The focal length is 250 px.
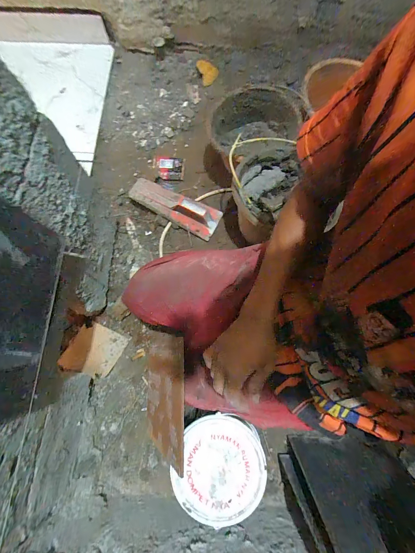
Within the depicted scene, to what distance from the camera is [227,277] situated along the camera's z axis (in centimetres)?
48.3

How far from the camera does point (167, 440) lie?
0.500 metres

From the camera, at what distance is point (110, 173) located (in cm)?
84.7

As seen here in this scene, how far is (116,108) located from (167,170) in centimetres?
29.0

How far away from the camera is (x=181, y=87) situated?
926 mm

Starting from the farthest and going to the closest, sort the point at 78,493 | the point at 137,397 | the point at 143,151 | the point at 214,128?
the point at 143,151
the point at 214,128
the point at 137,397
the point at 78,493

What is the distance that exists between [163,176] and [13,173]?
53.0 cm

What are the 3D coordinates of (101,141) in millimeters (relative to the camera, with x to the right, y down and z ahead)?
(-364, -468, 864)

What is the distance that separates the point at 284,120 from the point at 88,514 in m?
1.130

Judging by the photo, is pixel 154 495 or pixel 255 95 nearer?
pixel 154 495

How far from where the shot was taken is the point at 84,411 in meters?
0.623

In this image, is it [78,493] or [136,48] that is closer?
[78,493]

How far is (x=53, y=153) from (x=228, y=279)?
384mm

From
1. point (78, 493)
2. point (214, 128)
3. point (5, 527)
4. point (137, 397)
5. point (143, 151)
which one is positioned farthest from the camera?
point (143, 151)

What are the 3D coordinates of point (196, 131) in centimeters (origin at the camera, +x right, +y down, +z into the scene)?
(-3.9, -52.6, 90.4)

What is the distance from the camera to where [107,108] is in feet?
2.844

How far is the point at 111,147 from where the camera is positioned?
2.861 feet

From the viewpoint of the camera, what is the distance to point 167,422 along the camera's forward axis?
1.680ft

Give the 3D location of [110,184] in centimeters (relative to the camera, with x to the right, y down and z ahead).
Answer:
(-32.5, -31.1, 84.0)

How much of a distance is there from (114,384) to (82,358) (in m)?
0.112

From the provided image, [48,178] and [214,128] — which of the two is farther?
[214,128]

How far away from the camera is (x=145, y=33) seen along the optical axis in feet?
2.758

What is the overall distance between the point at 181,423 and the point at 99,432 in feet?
1.077
